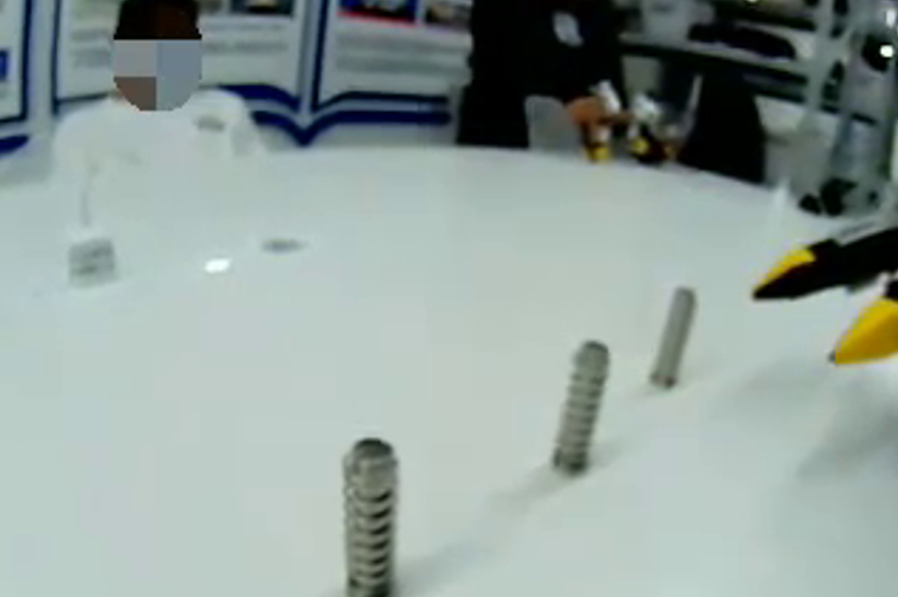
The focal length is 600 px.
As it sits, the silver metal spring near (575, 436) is 5.6cm tall.
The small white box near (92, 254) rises 3.9cm from the table.
